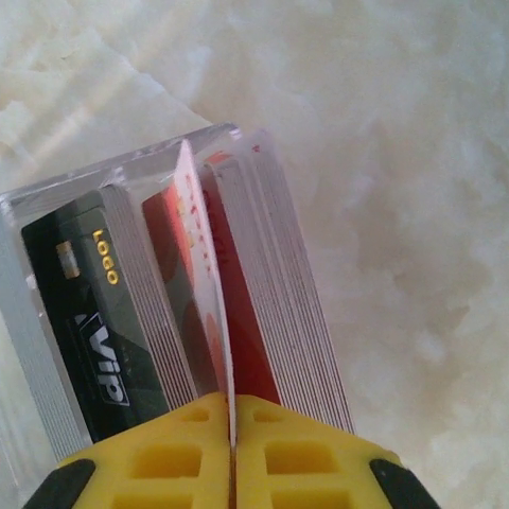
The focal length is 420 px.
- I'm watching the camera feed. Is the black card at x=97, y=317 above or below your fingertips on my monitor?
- Above
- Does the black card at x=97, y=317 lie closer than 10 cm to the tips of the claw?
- Yes
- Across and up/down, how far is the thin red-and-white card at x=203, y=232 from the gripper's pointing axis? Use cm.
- Left by 0.7 cm, up by 3.7 cm
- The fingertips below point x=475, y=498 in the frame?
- No
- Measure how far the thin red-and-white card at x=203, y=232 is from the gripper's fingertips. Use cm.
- 4.2 cm
